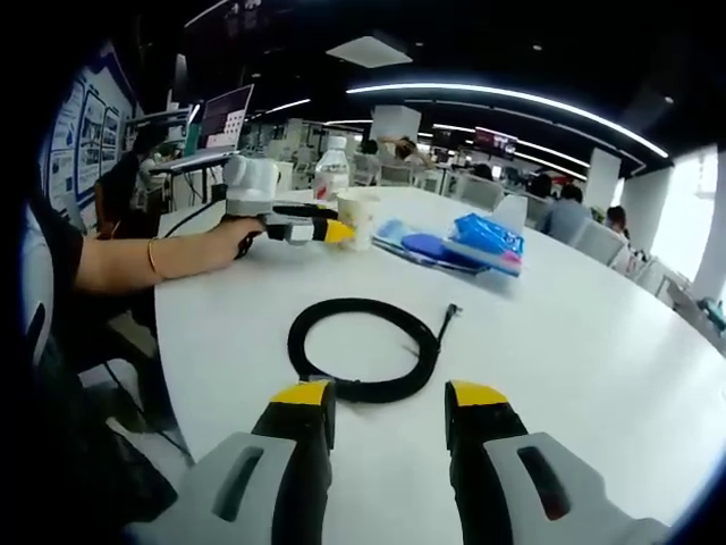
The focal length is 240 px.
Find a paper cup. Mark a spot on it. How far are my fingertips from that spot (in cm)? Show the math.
Where the fingertips would meet: pixel (404, 376), depth ≈ 12.8 cm
Paper cup: pixel (356, 207), depth ≈ 34.0 cm
Ahead = object depth − fingertip depth = 34.0 − 12.8 = 21.2 cm
Right of the fingertips ≈ -5.2 cm
Down from the fingertips ≈ -15.9 cm
Straight-line distance = √(ahead² + right² + down²) = √(21.2² + (-5.2)² + (-15.9)²) = 27.0 cm
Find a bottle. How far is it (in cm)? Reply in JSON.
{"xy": [331, 169], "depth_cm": 36.9}
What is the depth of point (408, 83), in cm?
362.2
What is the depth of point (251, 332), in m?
0.20
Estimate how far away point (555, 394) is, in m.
0.17
